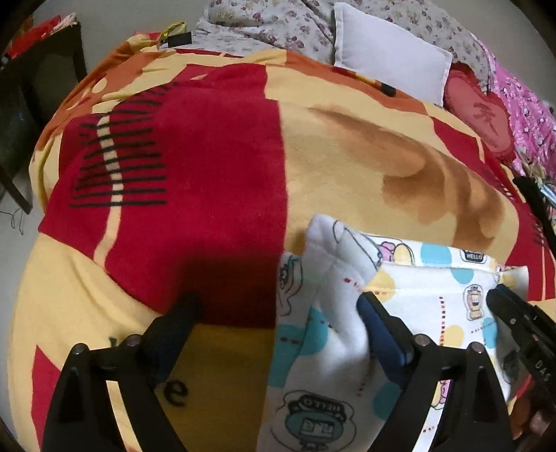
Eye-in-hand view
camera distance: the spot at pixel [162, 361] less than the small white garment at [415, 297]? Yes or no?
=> yes
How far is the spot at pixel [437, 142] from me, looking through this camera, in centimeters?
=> 22.5
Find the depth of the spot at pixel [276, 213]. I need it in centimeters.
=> 12.7
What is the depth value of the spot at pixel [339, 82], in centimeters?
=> 23.4
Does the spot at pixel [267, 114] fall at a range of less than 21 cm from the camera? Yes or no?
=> yes
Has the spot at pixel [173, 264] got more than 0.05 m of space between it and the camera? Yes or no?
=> yes
